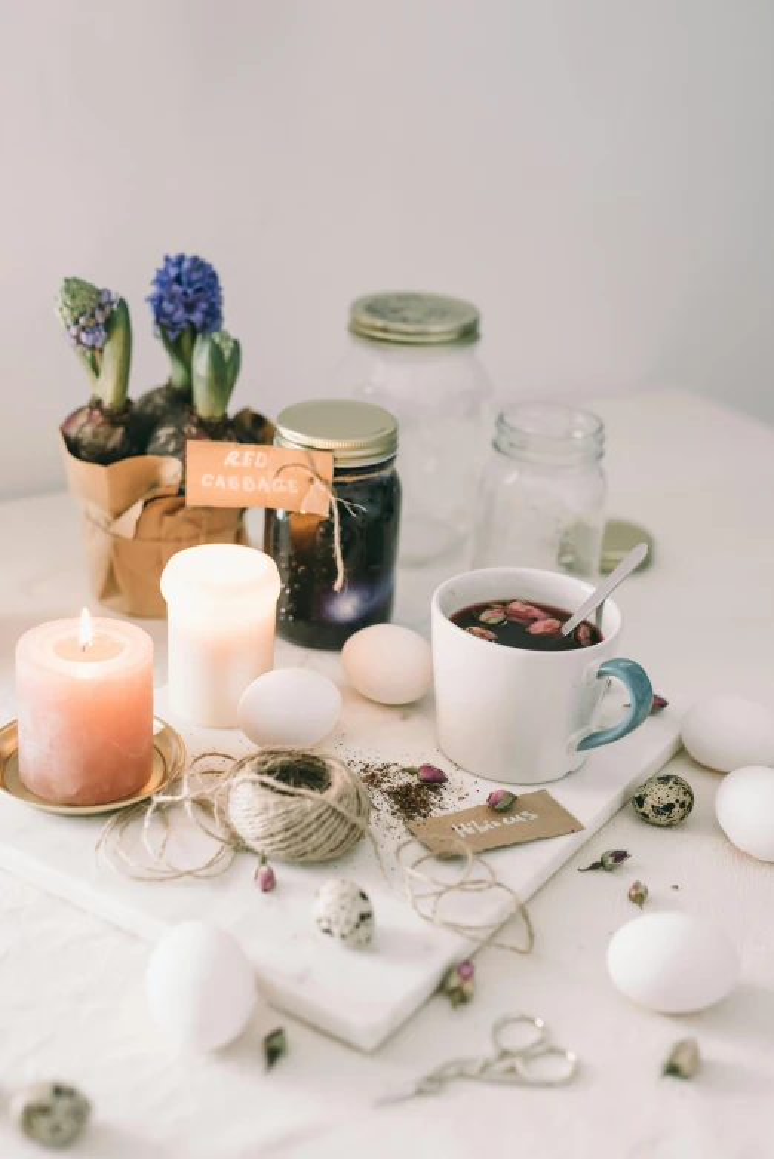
Give me a length estimate for the brown paper wrapping at <140, 526>. Give it in inches.
=> 4.5 inches or so.
For my lab report, what is the width of the white ceramic mug at <525, 682> (inches)?
=> About 4.3 inches.
Of the white ceramic mug at <525, 682> and the pair of scissors at <504, 1060>, which is a longer way from the camera?
=> I think the white ceramic mug.
